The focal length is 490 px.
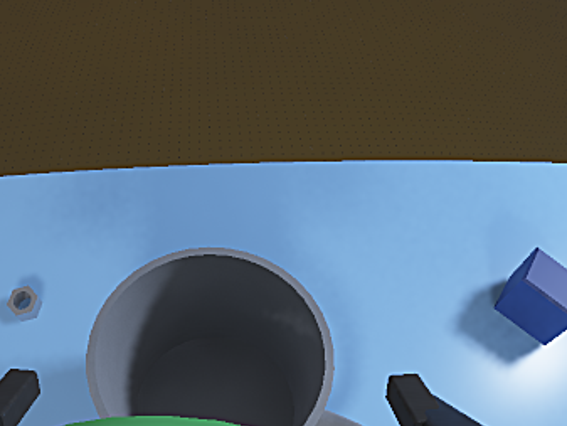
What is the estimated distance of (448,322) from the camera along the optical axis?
0.842 ft

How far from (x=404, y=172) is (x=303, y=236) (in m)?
0.089

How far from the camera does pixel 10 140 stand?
1472 millimetres

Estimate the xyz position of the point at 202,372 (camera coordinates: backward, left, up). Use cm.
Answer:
(-22.3, 3.8, -7.6)

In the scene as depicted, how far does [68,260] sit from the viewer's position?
25.5 centimetres

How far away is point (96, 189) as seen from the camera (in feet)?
0.937

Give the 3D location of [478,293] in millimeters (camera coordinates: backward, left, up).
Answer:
(-269, -115, -46)

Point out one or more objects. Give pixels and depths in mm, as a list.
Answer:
- nut [19,298]: 233 mm
- block [542,297]: 232 mm
- mug [224,352]: 231 mm

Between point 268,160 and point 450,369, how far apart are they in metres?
1.303

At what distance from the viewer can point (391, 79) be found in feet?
6.001

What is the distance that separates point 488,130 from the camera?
1.725 m

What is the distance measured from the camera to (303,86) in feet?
5.725

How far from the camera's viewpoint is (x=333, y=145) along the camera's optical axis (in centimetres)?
158.1
